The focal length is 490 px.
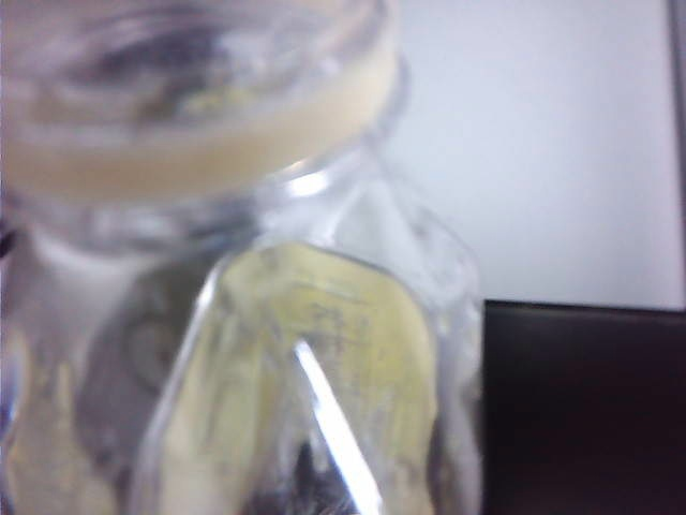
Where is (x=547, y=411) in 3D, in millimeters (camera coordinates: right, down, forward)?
(83, 65, 206)

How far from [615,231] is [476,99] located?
0.439 feet

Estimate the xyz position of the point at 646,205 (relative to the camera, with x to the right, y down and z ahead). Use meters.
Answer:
(0.199, -0.034, 0.328)

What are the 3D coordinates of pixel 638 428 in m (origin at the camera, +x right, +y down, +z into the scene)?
(0.119, 0.071, 0.201)

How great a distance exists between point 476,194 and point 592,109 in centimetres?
10.3

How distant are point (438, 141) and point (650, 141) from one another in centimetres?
14.3

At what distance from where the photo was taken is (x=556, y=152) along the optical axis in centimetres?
34.4

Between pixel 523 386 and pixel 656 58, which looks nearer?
pixel 523 386

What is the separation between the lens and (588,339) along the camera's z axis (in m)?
0.212

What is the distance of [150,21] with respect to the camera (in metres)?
0.441

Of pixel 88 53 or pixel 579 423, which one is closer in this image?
pixel 579 423

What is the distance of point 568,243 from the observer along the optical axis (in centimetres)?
32.8

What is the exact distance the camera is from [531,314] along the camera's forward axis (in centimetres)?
21.7

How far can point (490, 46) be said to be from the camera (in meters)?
0.369

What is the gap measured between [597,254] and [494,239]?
0.066m

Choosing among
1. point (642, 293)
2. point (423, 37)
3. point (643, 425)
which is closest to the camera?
point (643, 425)

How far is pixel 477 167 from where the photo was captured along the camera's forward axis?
13.68 inches

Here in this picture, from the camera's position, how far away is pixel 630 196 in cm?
33.0

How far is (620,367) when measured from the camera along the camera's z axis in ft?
0.683

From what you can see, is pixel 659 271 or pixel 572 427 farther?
pixel 659 271

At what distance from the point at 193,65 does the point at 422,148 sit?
23.2 cm

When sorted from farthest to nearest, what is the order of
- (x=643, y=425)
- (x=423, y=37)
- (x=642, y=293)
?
1. (x=423, y=37)
2. (x=642, y=293)
3. (x=643, y=425)

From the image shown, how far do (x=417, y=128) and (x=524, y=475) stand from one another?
9.61 inches
